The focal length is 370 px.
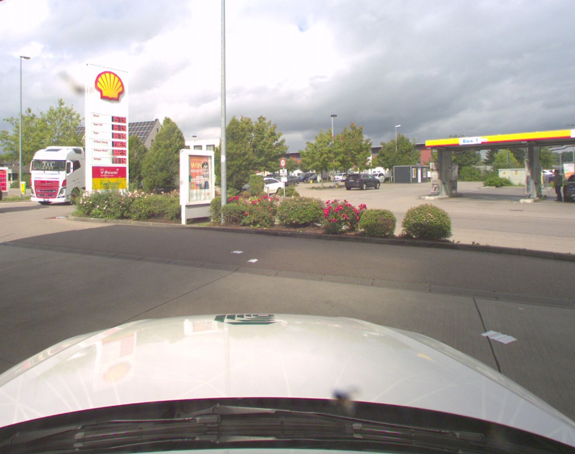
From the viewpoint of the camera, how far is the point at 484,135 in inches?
862

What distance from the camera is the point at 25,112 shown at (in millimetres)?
61223

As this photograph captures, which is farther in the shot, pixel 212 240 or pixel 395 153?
pixel 395 153

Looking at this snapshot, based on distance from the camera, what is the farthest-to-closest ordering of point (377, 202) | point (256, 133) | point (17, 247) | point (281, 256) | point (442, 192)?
point (256, 133), point (442, 192), point (377, 202), point (17, 247), point (281, 256)

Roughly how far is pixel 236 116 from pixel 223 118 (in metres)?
15.4

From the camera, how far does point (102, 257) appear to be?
294 inches

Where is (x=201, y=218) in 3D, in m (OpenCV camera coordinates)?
(-3.49, -0.34, 14.44)

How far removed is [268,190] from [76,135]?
47.0m

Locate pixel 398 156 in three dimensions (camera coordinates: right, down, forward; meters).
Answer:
(15.28, -9.88, 52.90)

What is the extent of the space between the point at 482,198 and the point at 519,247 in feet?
63.7

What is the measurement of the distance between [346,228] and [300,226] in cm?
140

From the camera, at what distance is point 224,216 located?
38.4ft

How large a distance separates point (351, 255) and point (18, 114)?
7499 centimetres

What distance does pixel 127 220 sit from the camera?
515 inches

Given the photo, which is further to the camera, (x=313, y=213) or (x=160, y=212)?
(x=160, y=212)

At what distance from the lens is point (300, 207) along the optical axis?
34.1 ft

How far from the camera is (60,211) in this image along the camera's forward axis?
62.6ft

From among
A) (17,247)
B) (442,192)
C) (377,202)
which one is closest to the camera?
(17,247)

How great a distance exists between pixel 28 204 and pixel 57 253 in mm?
20862

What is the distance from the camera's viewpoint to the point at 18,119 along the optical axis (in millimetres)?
60203

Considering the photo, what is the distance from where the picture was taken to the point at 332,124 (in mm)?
41363

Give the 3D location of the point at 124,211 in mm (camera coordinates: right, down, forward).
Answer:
(-6500, -564, 13852)

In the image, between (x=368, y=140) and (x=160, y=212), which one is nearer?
(x=160, y=212)
